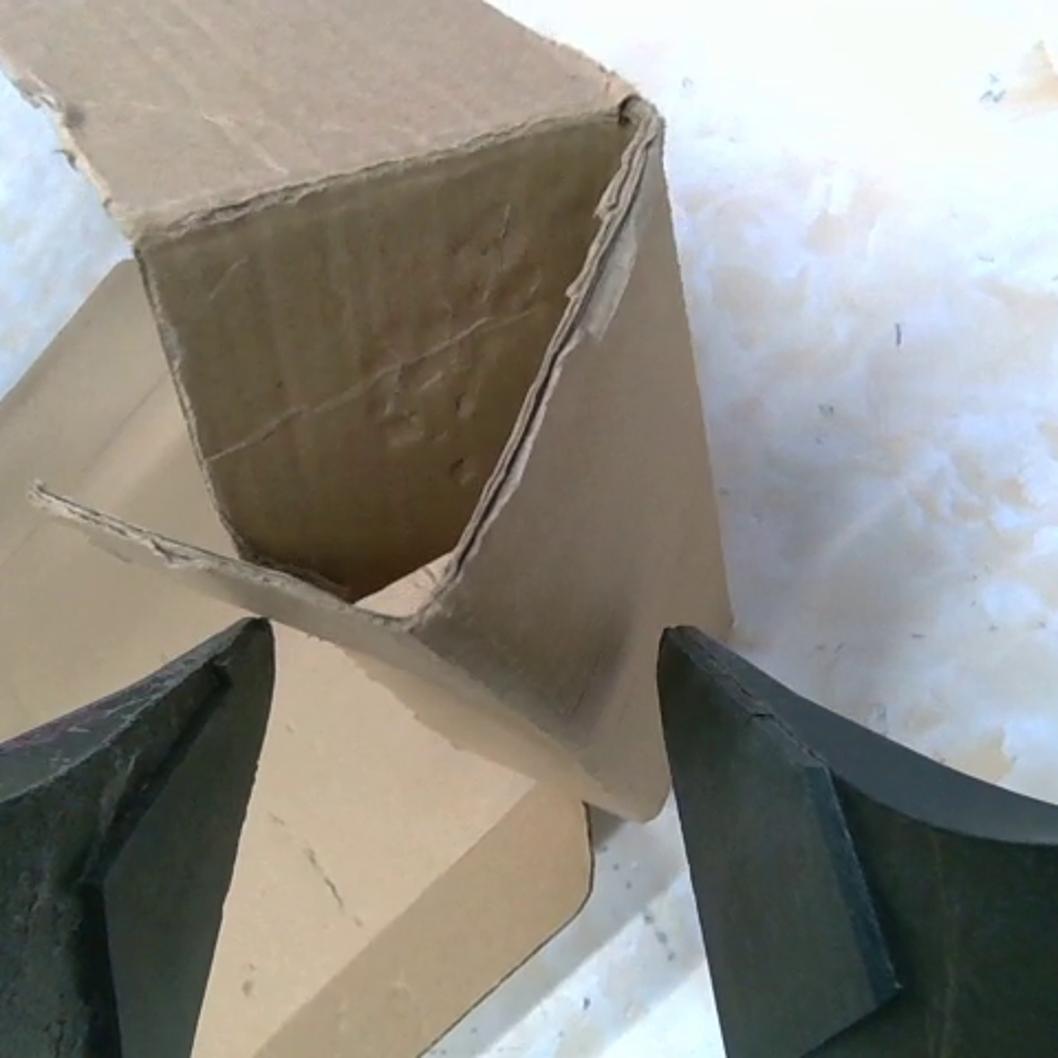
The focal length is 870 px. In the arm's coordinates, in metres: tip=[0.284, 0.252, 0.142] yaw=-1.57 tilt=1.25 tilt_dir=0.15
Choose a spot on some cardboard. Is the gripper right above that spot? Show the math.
Cardboard: pixel (406, 869)
Going straight down, the gripper lands at: (456, 653)
Gap right in the image ~ -0.078 m
Gap up in the image ~ -0.039 m
Image right, in the arm's axes = (cos(yaw), sin(yaw)) = (cos(-1.57), sin(-1.57)) = (0.001, -1.000)
Image up, in the arm's axes = (-sin(yaw), cos(yaw)) = (1.000, 0.001)
Move = gap right * image right + gap up * image up = -0.078 * (0.001, -1.000) + (-0.039) * (1.000, 0.001) = (-0.039, 0.078) m
Target = tip + move = (0.284, 0.252) + (-0.039, 0.078) = (0.245, 0.330) m
Distance to move = sqrt((-0.039)**2 + 0.078**2) = 0.087 m
Lined up (within 0.02 m)? 0.087 >= 0.02, so no
